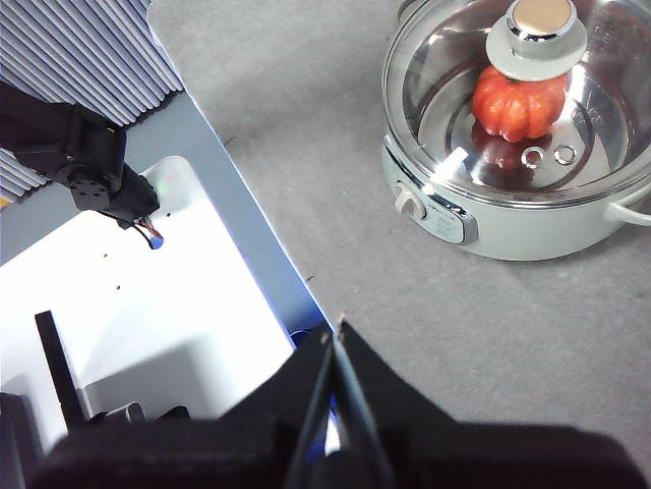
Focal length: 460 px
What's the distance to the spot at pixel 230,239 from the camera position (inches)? Approximately 21.0 inches.
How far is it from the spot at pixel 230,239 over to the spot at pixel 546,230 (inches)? Approximately 13.1 inches.
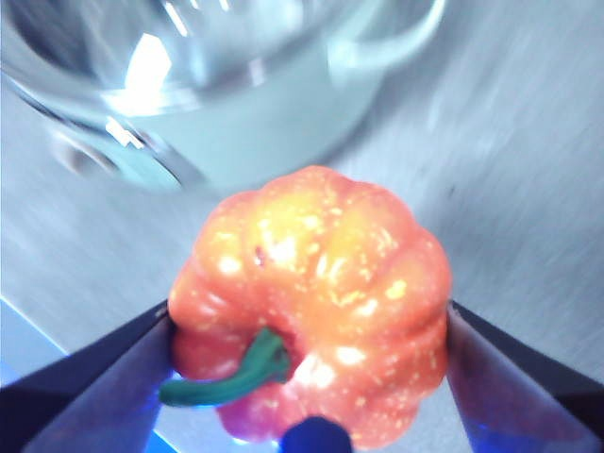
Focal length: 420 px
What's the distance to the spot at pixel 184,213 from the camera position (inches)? Approximately 12.9 inches.
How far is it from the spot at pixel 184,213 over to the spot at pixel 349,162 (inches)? Approximately 5.2 inches.
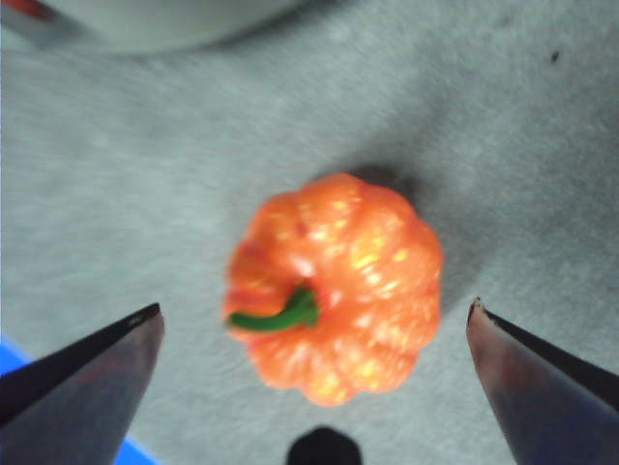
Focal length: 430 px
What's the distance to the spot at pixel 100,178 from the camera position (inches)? Approximately 8.1 inches.
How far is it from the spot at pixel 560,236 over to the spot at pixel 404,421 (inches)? Approximately 4.2 inches.
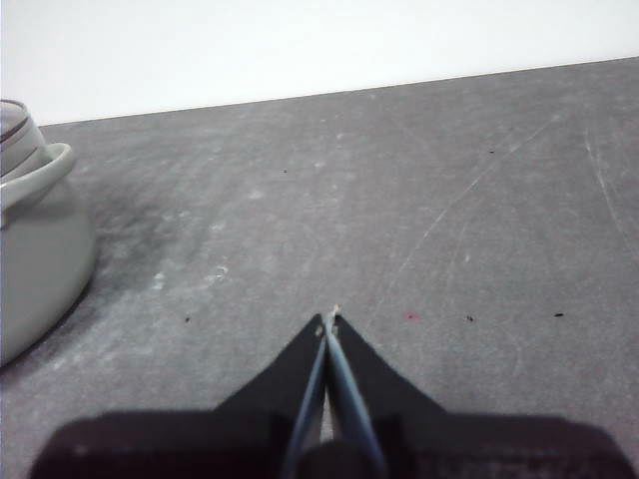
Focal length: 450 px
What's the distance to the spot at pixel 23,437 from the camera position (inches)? Approximately 10.1 inches.
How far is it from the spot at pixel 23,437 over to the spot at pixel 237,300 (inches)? Approximately 5.8 inches.
